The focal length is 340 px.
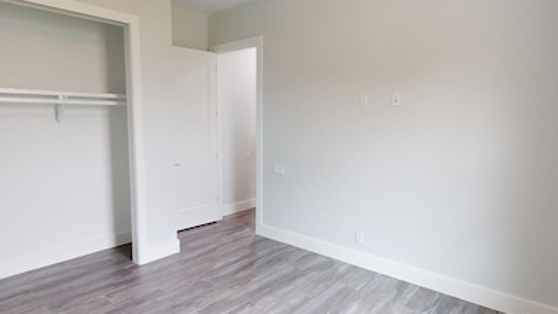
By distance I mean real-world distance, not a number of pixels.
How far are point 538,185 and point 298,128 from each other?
205 cm

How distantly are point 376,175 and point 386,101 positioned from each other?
0.67 m

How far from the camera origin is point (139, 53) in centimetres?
309

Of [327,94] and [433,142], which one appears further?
[327,94]

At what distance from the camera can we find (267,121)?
13.0ft

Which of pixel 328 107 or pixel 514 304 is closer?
pixel 514 304

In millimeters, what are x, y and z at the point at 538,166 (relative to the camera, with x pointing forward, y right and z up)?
(2484, 1760, -67)

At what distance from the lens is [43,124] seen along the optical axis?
301 centimetres

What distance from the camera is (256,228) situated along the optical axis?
168 inches

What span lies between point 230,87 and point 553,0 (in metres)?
3.52

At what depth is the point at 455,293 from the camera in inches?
113

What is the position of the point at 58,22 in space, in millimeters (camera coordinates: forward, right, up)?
(3039, -2091, 1277)

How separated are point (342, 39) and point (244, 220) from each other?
2731mm

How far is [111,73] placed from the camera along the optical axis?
11.3 ft

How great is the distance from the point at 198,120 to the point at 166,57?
1204mm

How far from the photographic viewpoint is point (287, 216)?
12.9ft

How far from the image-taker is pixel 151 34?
3.16 meters

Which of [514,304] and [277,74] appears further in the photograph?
[277,74]

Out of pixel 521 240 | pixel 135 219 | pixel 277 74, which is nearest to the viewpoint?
pixel 521 240

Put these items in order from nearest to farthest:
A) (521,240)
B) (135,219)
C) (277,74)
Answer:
1. (521,240)
2. (135,219)
3. (277,74)

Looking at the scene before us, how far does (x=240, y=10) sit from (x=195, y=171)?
2097mm

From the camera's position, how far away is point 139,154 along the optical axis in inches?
124

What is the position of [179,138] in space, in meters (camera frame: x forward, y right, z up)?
(4.23, -1.29, 0.24)
